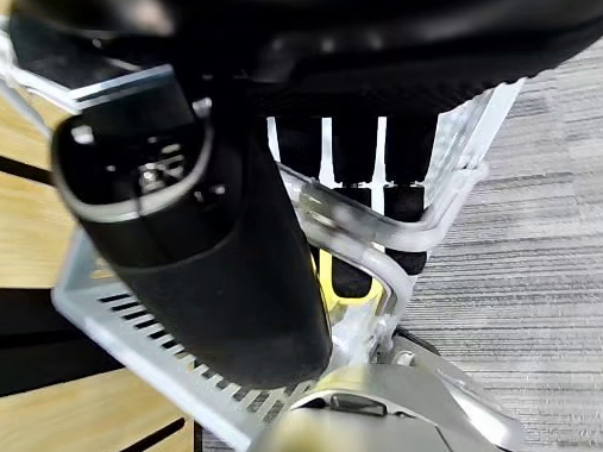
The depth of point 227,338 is 7.8 centimetres.
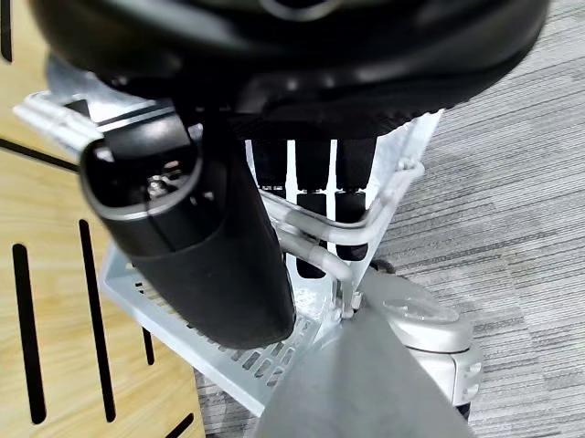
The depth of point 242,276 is 7.0 centimetres.
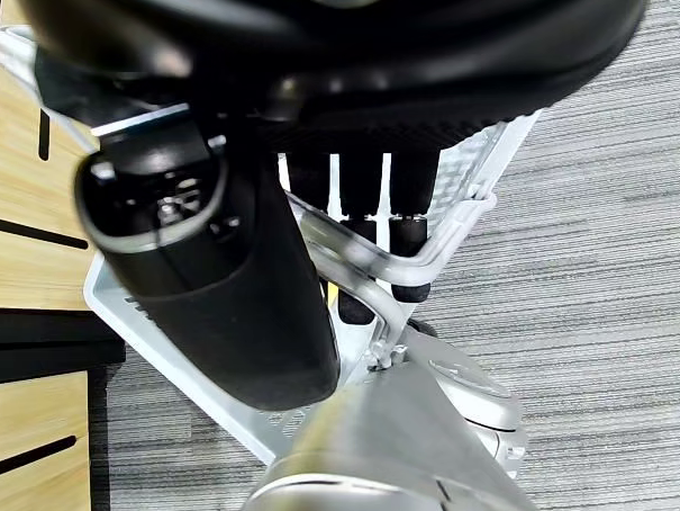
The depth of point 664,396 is 54.5 centimetres.
